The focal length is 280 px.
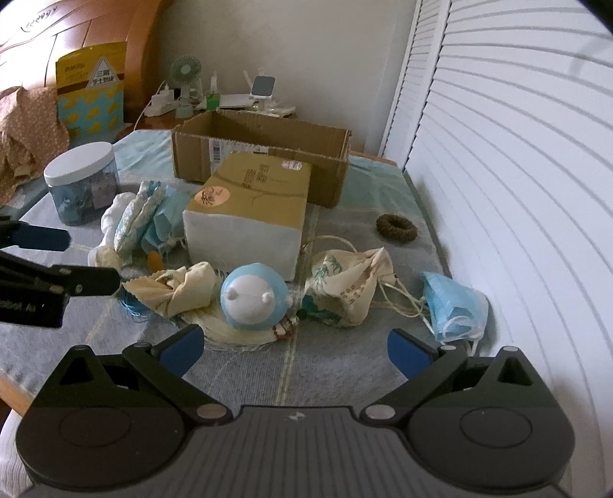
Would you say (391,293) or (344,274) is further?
(391,293)

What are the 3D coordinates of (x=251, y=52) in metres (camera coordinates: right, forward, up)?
(-0.160, 0.799, 0.745)

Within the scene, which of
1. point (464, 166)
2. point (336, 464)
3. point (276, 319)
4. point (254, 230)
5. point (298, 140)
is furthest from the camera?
point (298, 140)

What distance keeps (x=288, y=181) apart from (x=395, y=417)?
0.231 m

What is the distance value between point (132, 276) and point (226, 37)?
38.71 inches

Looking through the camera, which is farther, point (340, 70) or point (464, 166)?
point (340, 70)

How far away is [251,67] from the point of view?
0.837m

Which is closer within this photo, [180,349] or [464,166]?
[180,349]

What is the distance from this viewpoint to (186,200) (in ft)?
0.884

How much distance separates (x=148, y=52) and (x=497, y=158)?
3.338ft

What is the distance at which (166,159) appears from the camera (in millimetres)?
403

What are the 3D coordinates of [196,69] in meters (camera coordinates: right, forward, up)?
(-0.304, 0.678, 0.587)

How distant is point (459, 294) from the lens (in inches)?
8.07

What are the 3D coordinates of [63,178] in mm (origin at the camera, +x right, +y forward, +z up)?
(-253, 221, 92)

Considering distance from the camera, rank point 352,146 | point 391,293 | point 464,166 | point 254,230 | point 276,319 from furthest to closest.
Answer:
point 352,146 → point 464,166 → point 391,293 → point 254,230 → point 276,319

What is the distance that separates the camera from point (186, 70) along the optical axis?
67.5 centimetres

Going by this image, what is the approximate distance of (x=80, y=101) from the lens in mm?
586

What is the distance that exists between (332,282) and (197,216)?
11.3 cm

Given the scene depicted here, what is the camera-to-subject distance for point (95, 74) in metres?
0.570

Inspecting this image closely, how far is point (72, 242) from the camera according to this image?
0.244 m

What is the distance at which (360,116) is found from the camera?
917 mm

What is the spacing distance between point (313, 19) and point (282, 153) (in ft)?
2.654

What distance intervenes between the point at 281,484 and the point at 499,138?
32.0 centimetres
